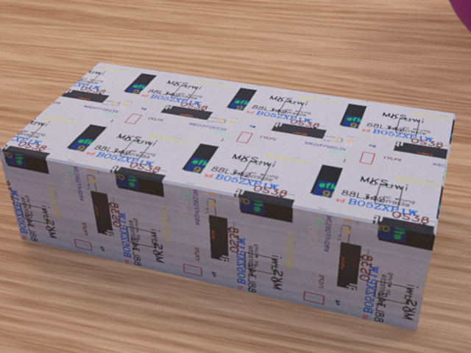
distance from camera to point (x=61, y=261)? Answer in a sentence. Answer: From the viewpoint of this photo, point (x=61, y=261) is 29.9 cm away.
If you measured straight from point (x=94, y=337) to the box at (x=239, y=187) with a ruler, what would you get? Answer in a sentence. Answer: Measured point to point, point (x=94, y=337) and the box at (x=239, y=187) are 8.1 cm apart.
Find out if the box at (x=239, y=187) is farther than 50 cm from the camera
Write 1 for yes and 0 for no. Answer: 0
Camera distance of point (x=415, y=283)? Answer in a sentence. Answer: Point (x=415, y=283) has a depth from the camera of 24.8 cm.
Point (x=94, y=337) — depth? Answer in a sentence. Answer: The image puts point (x=94, y=337) at a depth of 26.3 cm.
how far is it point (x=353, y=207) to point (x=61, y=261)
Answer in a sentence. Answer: Going straight from point (x=353, y=207) to point (x=61, y=261) covers 13.3 cm.
